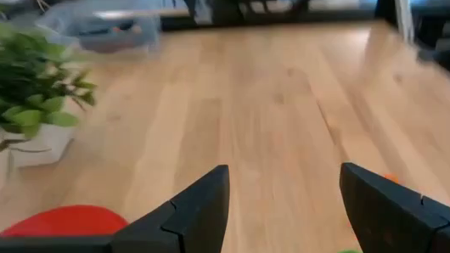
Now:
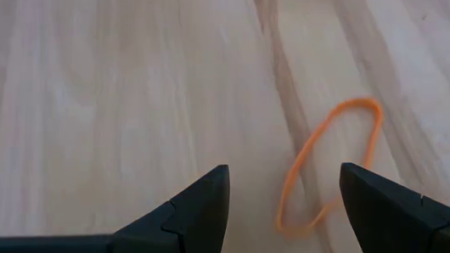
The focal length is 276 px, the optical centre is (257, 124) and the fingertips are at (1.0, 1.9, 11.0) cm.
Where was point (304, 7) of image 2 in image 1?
[354, 135]
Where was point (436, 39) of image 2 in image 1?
[427, 154]
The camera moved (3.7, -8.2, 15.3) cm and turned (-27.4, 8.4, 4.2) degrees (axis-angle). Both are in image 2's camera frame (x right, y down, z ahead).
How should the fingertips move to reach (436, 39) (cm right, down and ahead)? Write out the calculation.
Same point in image 1: (427, 154)
Lens distortion: small
With the camera's turn undone = (427, 154) rotated by (27.4, -8.4, -4.2) degrees = (382, 8)
Disparity in x = 382 − 436 = -54 px
Pixels from centre = 382 − 257 = 125 px
Depth = (focal length × move right − pixels from centre × move ahead) / disparity = (276 × 3.7 − 125 × 15.3) / (-54) = (1021.2 − 1912.5) / (-54) = -891.3 / (-54) = 16.5 cm
Right of the camera = (x − centre x) × depth / focal length = (436 − 257) × 16.5 / 276 = 10.7 cm
Down from the camera = (y − centre y) × depth / focal length = (39 − 124) × 16.5 / 276 = -5.1 cm
From the fingertips = (right, down, depth) − fingertips = (10.7, -5.1, 16.5) − (1.0, 1.9, 11.0) = (9.7, -7.0, 5.5) cm
Between the fingers? no
